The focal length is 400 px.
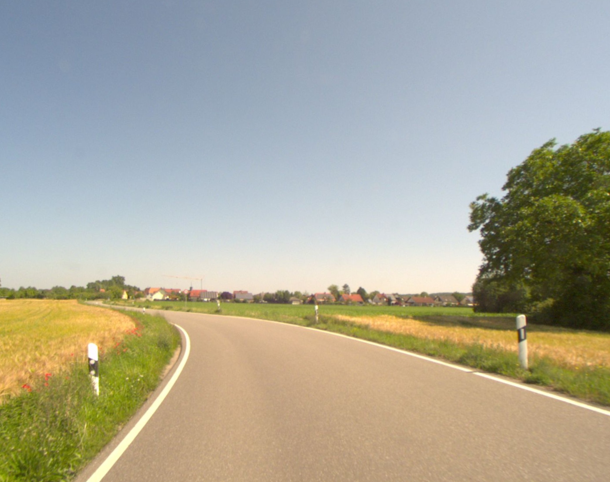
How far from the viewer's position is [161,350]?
10.4 m

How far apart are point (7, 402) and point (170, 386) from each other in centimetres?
269

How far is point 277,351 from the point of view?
38.6 ft

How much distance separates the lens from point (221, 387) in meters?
7.06

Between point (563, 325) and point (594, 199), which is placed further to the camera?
point (563, 325)

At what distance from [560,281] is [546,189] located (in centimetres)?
725

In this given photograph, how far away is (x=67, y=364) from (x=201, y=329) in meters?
12.4

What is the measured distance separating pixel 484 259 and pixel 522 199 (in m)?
6.50

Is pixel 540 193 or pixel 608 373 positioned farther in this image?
pixel 540 193

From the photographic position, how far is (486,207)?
121 feet

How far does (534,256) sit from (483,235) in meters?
9.28

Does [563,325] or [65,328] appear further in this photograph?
[563,325]

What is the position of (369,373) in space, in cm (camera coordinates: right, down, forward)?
(129, 278, 813)

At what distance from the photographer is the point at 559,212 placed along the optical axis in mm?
27029

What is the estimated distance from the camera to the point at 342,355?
413 inches

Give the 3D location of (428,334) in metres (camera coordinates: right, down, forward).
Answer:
(6.04, 4.77, 20.11)

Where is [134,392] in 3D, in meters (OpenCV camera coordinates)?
(-2.77, 2.44, 5.88)

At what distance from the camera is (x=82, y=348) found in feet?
38.0

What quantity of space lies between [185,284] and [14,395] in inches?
1734

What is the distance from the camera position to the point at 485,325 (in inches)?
1147

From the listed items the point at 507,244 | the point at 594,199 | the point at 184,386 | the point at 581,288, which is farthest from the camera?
the point at 507,244

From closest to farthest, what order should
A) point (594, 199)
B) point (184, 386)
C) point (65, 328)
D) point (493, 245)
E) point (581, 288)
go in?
point (184, 386)
point (65, 328)
point (594, 199)
point (581, 288)
point (493, 245)

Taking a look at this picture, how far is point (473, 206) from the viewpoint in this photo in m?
37.8
